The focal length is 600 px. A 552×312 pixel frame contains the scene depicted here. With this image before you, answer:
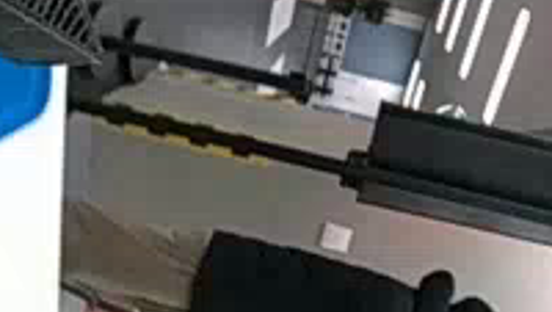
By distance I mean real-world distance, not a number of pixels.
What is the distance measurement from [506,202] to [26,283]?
1.44m

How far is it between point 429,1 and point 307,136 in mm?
5710

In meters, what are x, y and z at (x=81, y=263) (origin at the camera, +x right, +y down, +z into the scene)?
(-0.546, 0.307, 1.697)

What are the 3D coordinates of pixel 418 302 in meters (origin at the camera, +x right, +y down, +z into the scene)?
(0.400, 0.411, 1.623)

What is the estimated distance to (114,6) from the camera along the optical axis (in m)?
2.69

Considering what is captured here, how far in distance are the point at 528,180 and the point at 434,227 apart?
2.948ft

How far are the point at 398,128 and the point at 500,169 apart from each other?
0.34 metres

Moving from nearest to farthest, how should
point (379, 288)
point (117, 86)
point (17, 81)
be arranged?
point (17, 81) → point (379, 288) → point (117, 86)

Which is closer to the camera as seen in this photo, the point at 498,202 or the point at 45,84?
the point at 45,84

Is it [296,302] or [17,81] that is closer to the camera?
[17,81]

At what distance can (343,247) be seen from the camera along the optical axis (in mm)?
2712

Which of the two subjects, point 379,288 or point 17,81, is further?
point 379,288

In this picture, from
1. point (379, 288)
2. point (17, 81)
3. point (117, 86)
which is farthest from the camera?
point (117, 86)

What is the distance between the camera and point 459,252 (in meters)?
2.66

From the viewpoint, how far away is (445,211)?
1833mm

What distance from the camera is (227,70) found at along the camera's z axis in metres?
2.56

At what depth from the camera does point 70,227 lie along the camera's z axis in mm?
1712

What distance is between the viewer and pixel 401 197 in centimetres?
182.9

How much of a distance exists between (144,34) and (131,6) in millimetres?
260

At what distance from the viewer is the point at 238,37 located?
17.166ft

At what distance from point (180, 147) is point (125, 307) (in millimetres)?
977

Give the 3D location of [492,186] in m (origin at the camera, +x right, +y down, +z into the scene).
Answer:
(0.665, 0.094, 1.792)

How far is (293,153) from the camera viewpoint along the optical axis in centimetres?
182.2
